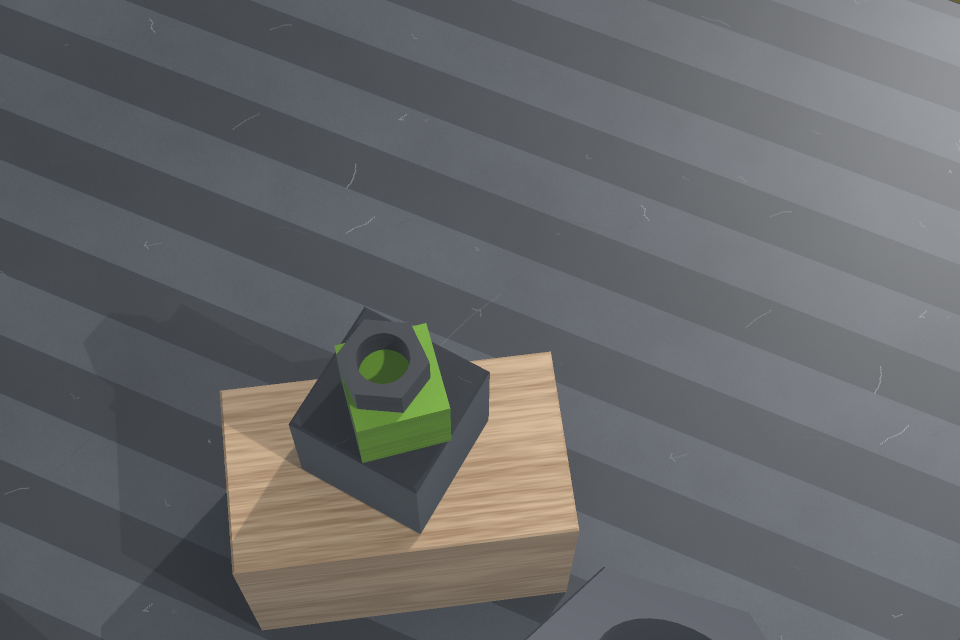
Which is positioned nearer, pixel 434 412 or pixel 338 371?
pixel 434 412

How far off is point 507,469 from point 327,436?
0.197 feet

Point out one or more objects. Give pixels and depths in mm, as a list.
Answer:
- nut (384, 340): 391 mm

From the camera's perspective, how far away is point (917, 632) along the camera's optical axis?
0.499 m

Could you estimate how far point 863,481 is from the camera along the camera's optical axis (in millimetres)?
519

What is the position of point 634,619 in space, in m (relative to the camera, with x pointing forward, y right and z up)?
(0.185, 0.018, -0.034)

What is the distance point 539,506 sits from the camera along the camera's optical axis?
44.4cm

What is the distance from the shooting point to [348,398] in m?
0.391

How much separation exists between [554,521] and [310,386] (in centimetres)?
7.9

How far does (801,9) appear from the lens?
23.26 inches

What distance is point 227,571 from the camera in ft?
1.661

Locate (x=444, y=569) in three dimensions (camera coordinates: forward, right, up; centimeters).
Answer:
(46.1, -1.0, -7.1)

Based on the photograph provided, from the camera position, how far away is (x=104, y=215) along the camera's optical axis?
556 millimetres

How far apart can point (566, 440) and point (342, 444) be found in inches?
5.10

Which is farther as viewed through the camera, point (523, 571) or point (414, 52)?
point (414, 52)

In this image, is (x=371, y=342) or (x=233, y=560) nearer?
(x=371, y=342)

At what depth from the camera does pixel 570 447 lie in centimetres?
52.3

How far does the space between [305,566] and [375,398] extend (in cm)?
7.8
